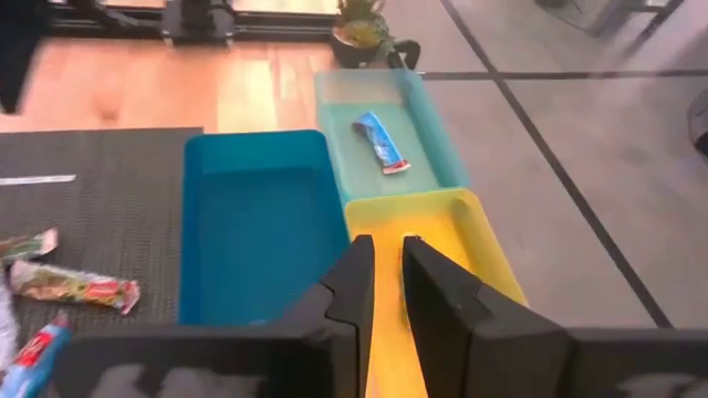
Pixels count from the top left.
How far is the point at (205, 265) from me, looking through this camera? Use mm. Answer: The point at (205, 265) sits about 439 mm away.
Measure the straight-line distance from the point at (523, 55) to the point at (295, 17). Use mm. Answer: Best guess: 2259 mm.
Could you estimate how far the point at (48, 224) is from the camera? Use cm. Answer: Around 43.4 cm.
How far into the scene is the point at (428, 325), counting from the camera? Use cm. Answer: About 8.0 cm from the camera.
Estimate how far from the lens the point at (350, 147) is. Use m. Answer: That's 0.588 m.
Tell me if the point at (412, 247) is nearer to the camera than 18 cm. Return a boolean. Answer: True
